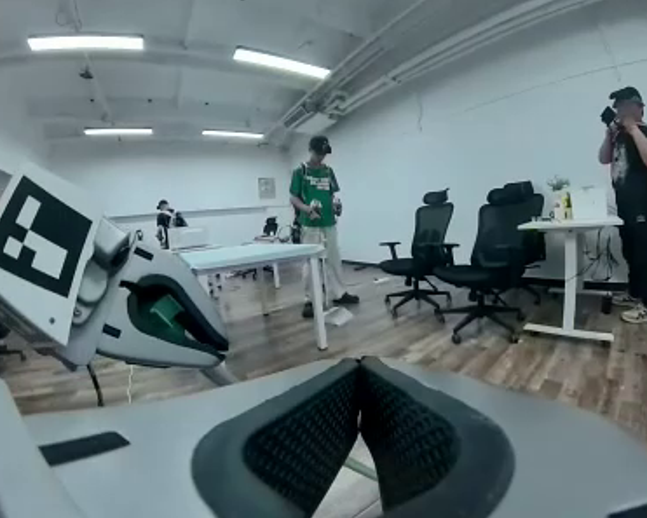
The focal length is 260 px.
point (564, 292) depth: 6.2 feet
range to point (372, 321): 7.4 feet
which nearer point (253, 131) or point (504, 2): point (504, 2)
